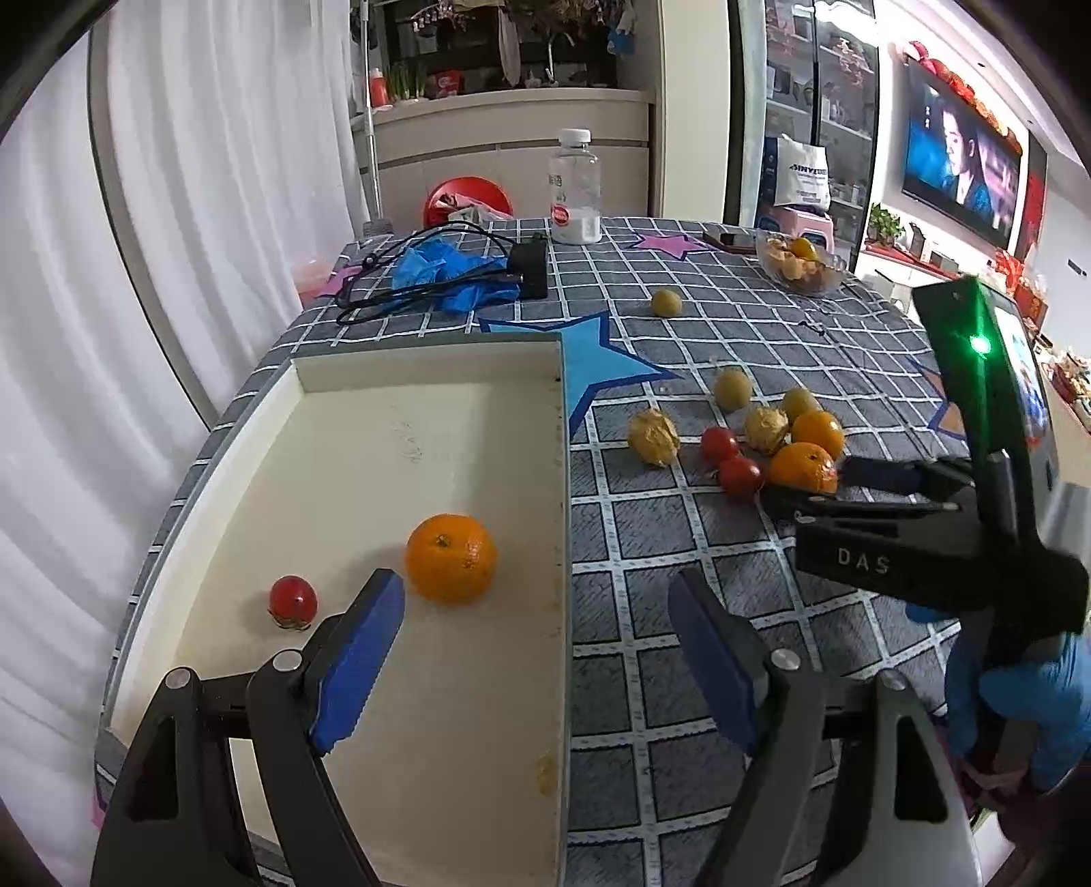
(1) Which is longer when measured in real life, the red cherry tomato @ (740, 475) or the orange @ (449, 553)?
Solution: The orange.
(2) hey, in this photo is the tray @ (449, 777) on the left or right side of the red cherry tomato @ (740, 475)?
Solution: Left.
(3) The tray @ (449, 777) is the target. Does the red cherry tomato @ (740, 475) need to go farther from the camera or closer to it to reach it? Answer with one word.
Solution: Closer.
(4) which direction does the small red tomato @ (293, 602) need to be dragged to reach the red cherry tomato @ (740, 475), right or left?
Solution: Right.
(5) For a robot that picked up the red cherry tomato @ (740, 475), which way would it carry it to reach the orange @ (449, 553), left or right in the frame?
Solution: Left.
